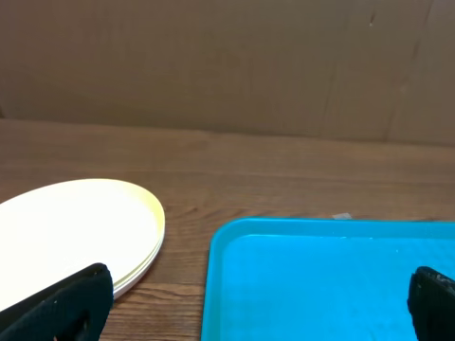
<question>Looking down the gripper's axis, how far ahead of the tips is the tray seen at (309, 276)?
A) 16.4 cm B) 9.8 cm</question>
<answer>A</answer>
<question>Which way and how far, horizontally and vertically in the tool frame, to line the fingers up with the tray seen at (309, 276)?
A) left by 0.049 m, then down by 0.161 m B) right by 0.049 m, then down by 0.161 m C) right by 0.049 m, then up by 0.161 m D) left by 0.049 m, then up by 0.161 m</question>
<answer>B</answer>
